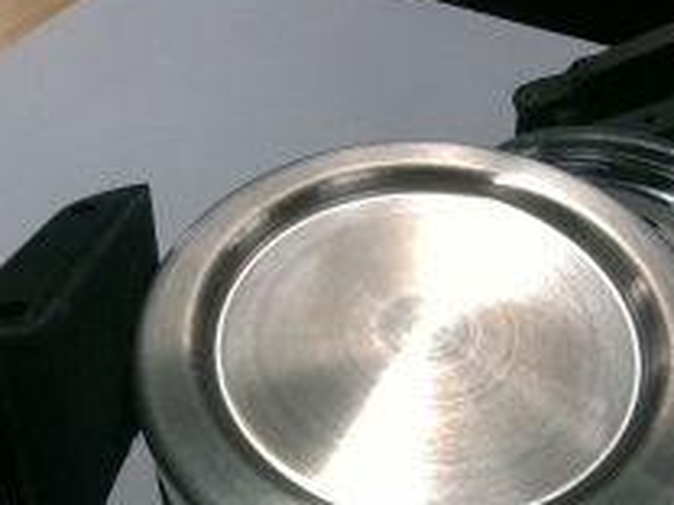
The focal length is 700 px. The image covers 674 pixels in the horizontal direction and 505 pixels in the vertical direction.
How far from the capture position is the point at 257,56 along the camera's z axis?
462 mm

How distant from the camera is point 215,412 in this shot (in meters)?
0.081

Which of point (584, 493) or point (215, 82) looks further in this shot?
point (215, 82)

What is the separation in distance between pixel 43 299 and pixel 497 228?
61 millimetres

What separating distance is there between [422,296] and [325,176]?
25 millimetres

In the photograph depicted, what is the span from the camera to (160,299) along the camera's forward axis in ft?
0.303

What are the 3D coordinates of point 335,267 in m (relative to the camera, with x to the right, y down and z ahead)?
(0.000, 0.002, 0.099)

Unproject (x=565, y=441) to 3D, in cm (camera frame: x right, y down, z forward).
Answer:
(2.7, 2.2, 7.9)

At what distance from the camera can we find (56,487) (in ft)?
0.255

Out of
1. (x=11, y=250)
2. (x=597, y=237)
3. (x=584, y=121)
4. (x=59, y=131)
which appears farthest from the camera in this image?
(x=59, y=131)

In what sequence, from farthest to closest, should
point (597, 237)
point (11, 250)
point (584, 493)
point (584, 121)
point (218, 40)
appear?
1. point (218, 40)
2. point (11, 250)
3. point (584, 121)
4. point (597, 237)
5. point (584, 493)

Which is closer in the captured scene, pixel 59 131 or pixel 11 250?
pixel 11 250

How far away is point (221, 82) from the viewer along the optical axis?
439mm

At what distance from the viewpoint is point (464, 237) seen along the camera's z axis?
10.1 cm

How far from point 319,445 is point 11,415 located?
33 millimetres

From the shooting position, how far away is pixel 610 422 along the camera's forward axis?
8.1 centimetres

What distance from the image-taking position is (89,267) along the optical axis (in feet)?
0.276

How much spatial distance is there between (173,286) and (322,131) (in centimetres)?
32.3

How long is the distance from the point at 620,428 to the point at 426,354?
0.025 m

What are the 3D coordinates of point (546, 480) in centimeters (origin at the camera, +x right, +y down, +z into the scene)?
(2.3, 2.6, 7.6)

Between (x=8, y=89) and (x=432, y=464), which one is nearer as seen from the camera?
(x=432, y=464)

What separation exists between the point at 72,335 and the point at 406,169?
0.054m

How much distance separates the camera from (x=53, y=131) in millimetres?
401
